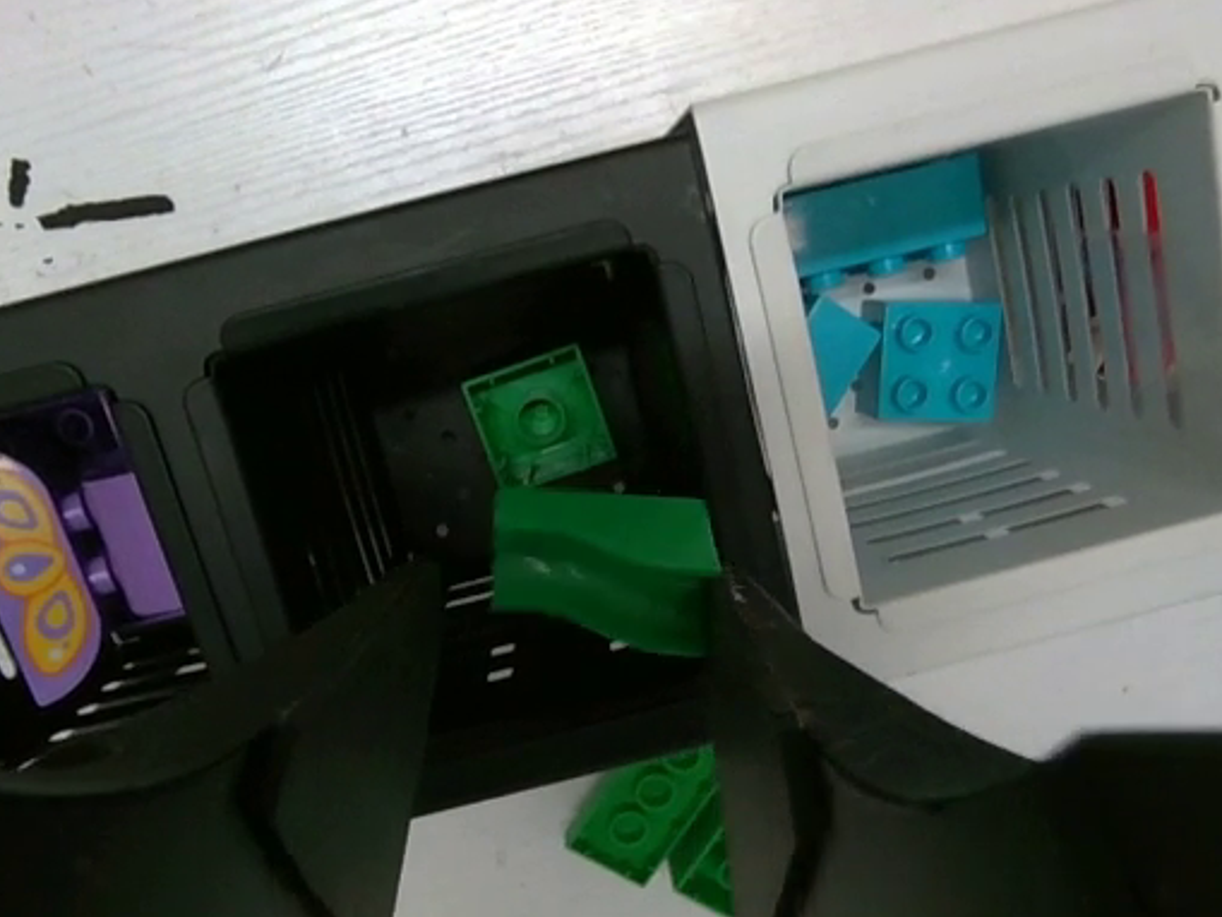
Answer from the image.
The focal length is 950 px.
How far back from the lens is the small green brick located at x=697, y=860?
0.305 m.
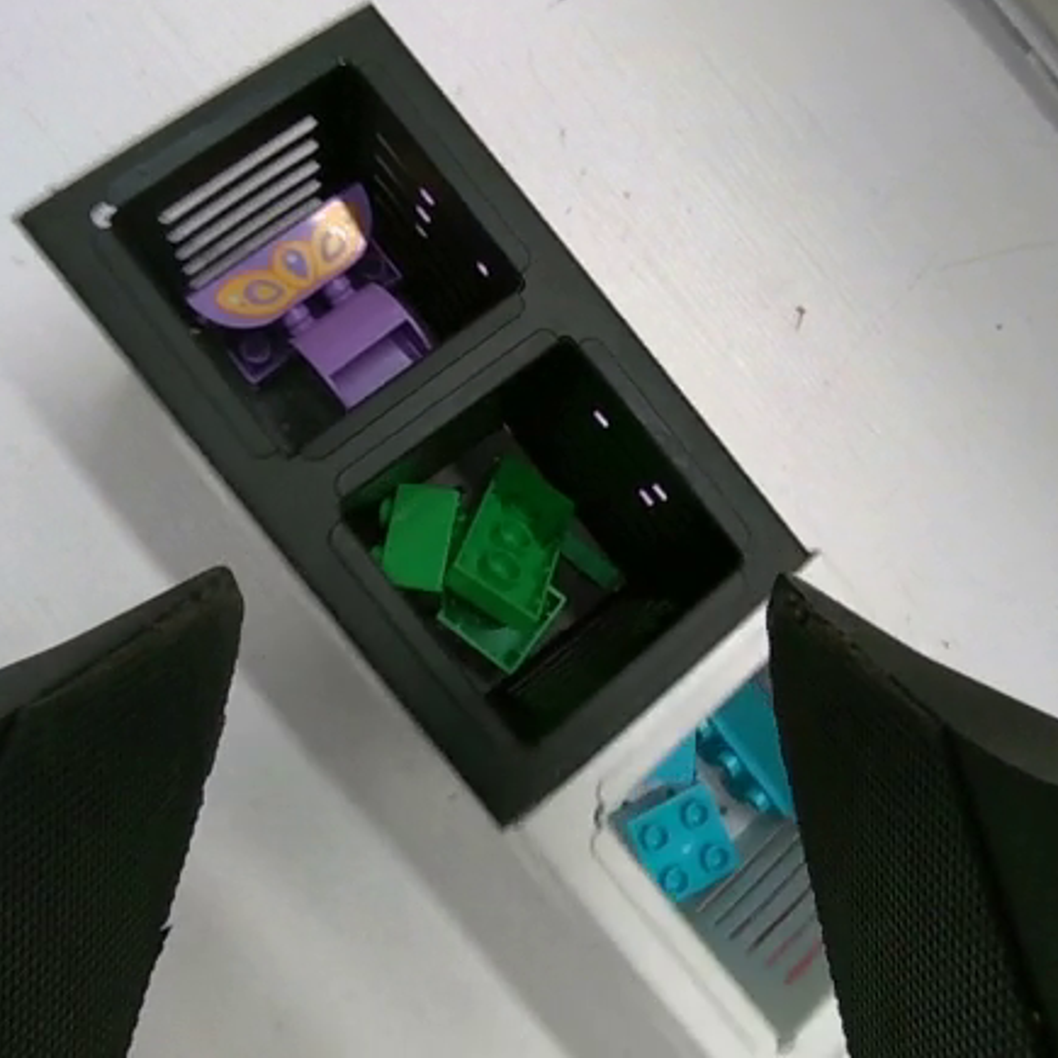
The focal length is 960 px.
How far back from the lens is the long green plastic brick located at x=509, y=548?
0.317 m.
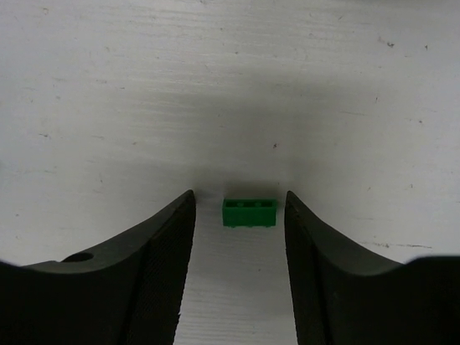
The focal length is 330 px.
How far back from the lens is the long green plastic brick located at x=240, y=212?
0.146 m.
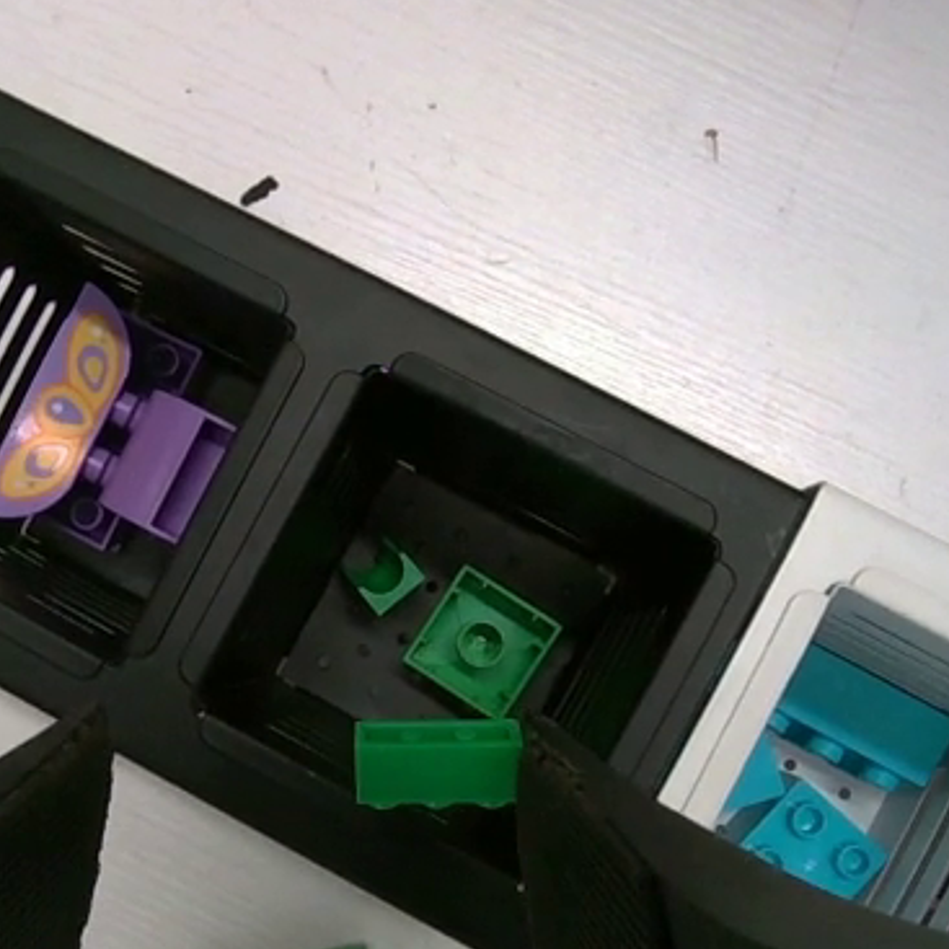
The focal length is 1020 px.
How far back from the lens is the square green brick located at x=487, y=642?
0.286 m.
